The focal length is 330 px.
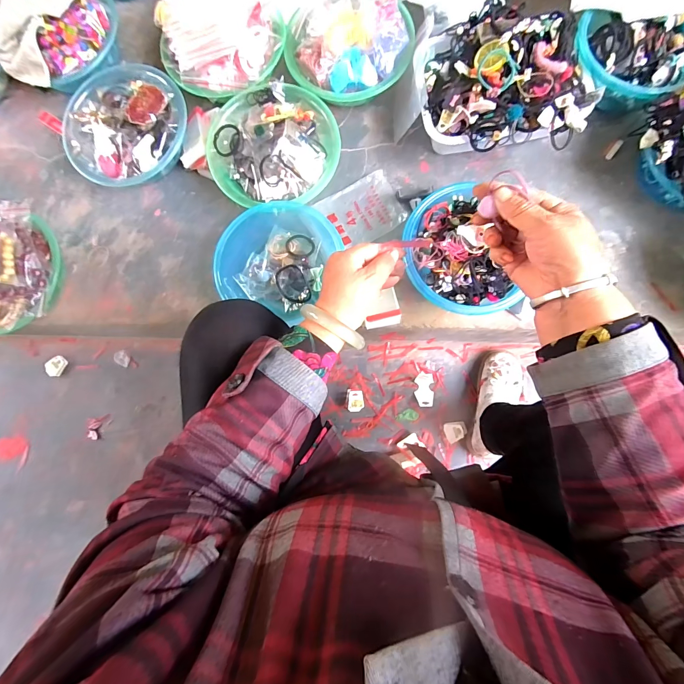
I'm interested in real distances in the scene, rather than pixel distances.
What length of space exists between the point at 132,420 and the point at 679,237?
47.76 inches

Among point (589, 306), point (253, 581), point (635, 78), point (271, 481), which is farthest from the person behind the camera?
point (635, 78)

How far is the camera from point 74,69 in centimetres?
64.7

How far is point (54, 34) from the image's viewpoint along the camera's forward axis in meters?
0.613

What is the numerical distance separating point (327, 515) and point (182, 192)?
69.1cm

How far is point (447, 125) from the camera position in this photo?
572 millimetres

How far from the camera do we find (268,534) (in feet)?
0.778

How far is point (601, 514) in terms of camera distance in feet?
0.876

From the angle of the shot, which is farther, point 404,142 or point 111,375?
point 111,375

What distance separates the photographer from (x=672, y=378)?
0.245 m

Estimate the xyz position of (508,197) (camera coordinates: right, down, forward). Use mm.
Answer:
(145, -126, 290)

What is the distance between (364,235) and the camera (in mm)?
646

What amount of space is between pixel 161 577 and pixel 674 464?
342 millimetres

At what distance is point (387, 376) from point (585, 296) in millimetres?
547

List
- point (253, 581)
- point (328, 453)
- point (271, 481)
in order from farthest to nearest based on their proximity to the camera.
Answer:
point (328, 453) → point (271, 481) → point (253, 581)

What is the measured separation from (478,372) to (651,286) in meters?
0.341

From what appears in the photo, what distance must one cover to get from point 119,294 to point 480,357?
2.569 feet

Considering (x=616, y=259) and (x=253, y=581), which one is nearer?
(x=253, y=581)

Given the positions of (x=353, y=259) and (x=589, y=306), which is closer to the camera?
(x=589, y=306)

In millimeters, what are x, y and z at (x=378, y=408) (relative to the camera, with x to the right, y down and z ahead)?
(86, 155, 777)

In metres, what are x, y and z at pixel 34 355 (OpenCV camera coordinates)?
(-0.771, 0.033, 0.833)

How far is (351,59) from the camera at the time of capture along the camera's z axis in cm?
58.7

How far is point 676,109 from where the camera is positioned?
1.788 ft
